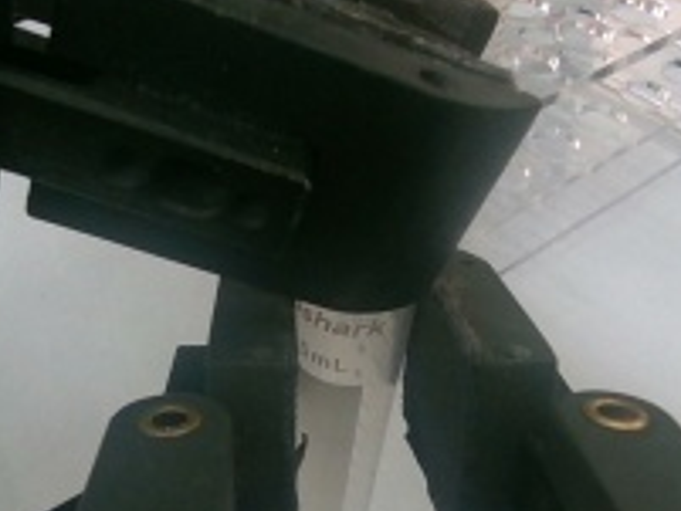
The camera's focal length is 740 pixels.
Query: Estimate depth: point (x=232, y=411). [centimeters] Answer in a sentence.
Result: The depth is 7.5 centimetres.
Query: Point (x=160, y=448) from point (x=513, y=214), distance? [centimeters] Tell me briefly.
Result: Best guess: 20.1 centimetres.
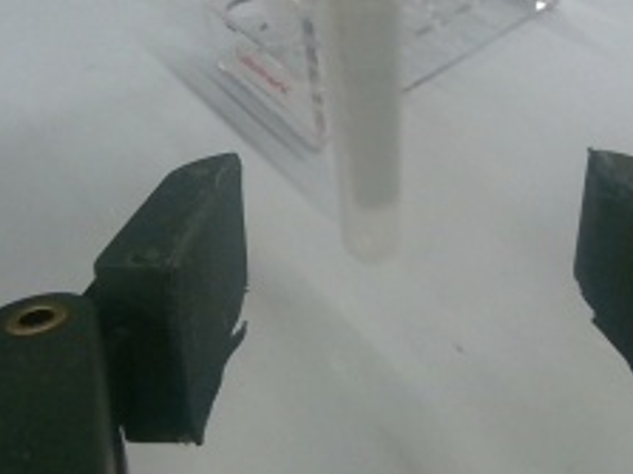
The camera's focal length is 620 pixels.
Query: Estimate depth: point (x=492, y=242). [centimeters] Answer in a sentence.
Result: The depth is 21.6 centimetres.
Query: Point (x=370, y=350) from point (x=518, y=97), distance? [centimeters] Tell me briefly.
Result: Best guess: 13.6 centimetres.
